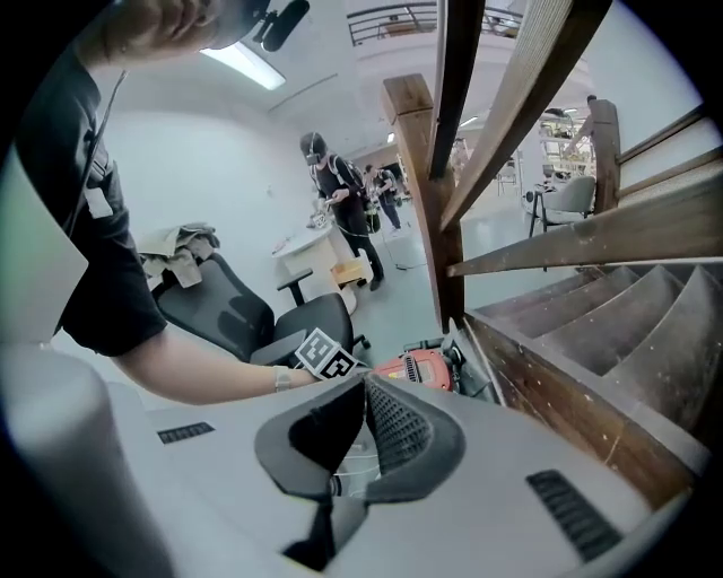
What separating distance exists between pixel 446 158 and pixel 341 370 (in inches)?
26.68

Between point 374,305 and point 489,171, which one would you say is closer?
point 489,171

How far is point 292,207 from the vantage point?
196.2cm

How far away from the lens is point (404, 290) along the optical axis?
5.349 feet

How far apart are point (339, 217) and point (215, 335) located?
132.7 centimetres

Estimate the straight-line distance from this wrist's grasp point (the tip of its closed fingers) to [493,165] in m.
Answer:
0.387

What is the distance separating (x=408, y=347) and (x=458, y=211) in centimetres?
87.2

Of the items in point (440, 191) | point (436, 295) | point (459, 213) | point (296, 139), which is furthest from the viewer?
point (296, 139)

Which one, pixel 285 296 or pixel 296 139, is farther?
pixel 296 139

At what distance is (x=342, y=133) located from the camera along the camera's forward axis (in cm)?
345.1

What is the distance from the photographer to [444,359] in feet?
1.695

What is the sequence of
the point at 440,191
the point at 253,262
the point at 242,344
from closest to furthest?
1. the point at 440,191
2. the point at 242,344
3. the point at 253,262

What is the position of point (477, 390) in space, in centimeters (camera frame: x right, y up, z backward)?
(39.1, -35.3, -46.9)

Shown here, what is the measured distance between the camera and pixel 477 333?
79.9 cm

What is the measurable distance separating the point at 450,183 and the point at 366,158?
5.357 metres

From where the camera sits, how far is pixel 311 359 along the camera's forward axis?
10.98 inches

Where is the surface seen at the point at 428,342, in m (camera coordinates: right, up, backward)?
(0.415, -0.351, -1.018)

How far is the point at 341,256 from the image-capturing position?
1679 millimetres

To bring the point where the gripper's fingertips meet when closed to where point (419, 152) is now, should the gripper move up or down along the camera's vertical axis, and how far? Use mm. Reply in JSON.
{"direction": "up", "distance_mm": 557}

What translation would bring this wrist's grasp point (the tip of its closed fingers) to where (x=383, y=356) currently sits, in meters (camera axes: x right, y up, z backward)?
(0.146, -0.424, -1.024)

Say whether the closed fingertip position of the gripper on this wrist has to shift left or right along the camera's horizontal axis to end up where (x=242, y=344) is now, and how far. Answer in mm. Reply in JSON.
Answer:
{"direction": "left", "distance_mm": 580}

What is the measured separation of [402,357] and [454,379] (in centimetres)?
21.1

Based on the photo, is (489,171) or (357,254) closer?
(489,171)

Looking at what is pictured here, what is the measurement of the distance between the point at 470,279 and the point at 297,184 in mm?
2591

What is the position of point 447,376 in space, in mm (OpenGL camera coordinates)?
(252, -266, -446)

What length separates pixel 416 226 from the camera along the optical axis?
3.074 metres

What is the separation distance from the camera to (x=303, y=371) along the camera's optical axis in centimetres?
27.1
